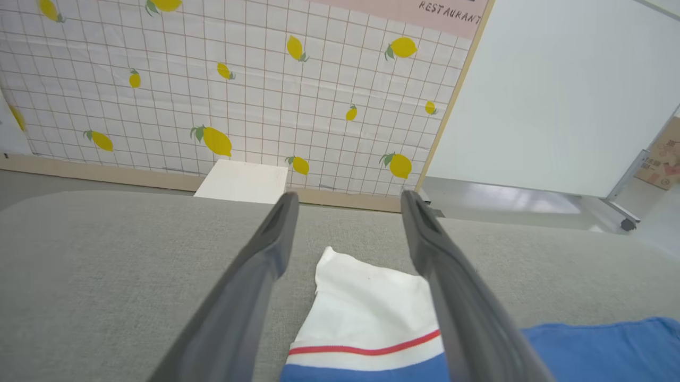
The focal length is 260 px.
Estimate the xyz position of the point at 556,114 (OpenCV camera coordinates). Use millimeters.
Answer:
(892, -271, 1030)

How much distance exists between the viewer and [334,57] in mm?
687

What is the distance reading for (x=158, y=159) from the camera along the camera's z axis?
2.666 feet

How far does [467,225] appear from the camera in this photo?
1.321ft

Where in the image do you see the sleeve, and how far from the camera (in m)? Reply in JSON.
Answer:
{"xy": [366, 302], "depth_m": 0.243}

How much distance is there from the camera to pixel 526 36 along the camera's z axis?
86.1 centimetres

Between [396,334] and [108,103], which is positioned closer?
[396,334]

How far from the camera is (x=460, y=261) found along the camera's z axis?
72 mm

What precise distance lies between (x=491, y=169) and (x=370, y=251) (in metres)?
1.069

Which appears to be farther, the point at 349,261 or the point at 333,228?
the point at 333,228

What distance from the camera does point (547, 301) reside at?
28.2 cm

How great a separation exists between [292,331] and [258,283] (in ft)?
0.550

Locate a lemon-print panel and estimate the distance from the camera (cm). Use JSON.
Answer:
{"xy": [212, 79], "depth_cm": 69.4}

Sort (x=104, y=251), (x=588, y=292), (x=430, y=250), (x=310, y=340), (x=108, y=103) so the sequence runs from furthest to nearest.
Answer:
(x=108, y=103) → (x=588, y=292) → (x=104, y=251) → (x=310, y=340) → (x=430, y=250)

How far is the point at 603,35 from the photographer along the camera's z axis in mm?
875

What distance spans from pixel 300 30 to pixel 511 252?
655mm

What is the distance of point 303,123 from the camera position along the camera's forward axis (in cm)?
78.0

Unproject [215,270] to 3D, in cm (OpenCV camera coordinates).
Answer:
(-11.8, 8.6, 24.7)

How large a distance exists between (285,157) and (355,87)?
0.305 meters
